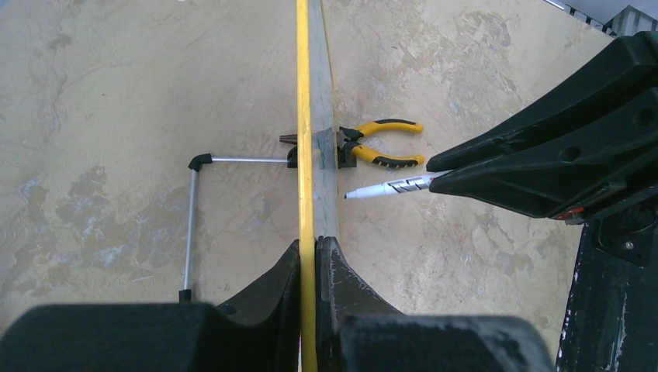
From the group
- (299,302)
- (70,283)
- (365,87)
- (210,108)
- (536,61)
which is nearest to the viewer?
(299,302)

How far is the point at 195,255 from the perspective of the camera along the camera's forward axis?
32.2 centimetres

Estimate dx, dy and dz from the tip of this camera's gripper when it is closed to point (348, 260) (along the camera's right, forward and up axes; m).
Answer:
(0.022, 0.197, -0.050)

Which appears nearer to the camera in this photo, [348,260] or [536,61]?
[348,260]

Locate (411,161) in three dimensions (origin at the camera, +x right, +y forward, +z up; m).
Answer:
(0.087, 0.376, 0.031)

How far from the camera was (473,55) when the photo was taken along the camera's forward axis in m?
0.443

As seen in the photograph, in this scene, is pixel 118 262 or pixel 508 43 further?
pixel 508 43

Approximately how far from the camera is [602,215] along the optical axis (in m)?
0.202

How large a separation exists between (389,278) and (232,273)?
160 mm

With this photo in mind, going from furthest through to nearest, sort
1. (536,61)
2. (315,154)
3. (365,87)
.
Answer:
(536,61) → (365,87) → (315,154)

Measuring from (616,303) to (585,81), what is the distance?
337 millimetres

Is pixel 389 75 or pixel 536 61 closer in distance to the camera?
pixel 389 75

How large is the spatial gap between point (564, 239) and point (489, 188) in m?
0.264

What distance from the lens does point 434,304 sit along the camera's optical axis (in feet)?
1.146

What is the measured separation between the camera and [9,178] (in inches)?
12.25

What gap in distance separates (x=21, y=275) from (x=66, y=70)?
0.208m

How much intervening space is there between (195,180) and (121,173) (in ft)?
0.232

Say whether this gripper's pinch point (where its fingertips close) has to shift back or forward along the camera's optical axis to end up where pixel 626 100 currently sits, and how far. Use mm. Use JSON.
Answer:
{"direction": "forward", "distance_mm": 22}

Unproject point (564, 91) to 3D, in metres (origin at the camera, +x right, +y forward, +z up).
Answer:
(0.128, 0.184, 0.054)

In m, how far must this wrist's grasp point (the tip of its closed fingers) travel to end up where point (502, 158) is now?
0.125

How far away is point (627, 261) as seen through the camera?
0.394m

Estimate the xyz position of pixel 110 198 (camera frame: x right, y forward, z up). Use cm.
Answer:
(-21.8, 32.2, -0.9)

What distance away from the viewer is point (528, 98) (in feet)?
1.447

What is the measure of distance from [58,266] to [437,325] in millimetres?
377

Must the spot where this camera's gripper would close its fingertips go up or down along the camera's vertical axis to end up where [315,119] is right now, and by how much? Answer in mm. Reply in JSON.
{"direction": "up", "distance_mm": 55}

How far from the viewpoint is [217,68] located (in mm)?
376

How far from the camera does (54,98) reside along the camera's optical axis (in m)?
0.337
